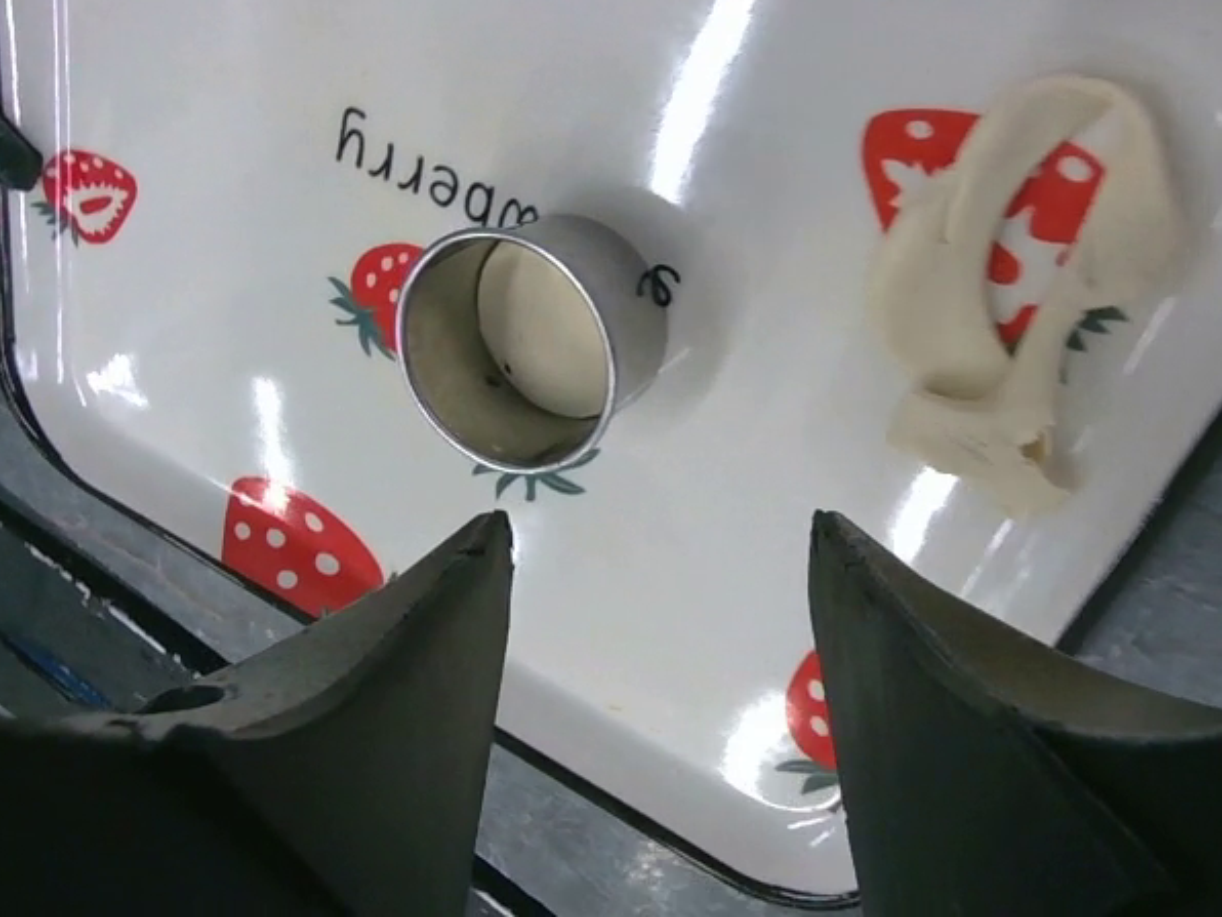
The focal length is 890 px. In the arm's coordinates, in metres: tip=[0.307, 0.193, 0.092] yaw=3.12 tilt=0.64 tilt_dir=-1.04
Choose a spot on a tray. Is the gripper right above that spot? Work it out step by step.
Tray: pixel (294, 101)
Going straight down, the gripper lands at: (785, 388)
Offset right in the picture ≈ -0.143 m
Offset up in the picture ≈ 0.068 m
Picture right, in the arm's axes = (cos(yaw), sin(yaw)) = (cos(3.12), sin(3.12)) = (-1.000, 0.022)
Picture up, in the arm's axes = (-sin(yaw), cos(yaw)) = (-0.022, -1.000)
Move = offset right × picture right + offset up × picture up = -0.143 × (-1.000, 0.022) + 0.068 × (-0.022, -1.000) = (0.142, -0.071) m
New position = tip + move = (0.307, 0.193) + (0.142, -0.071) = (0.449, 0.122) m
Distance to move = √(0.142² + (-0.071)²) = 0.159 m
Lined up (within 0.02 m)? 0.159 ≥ 0.02, so no
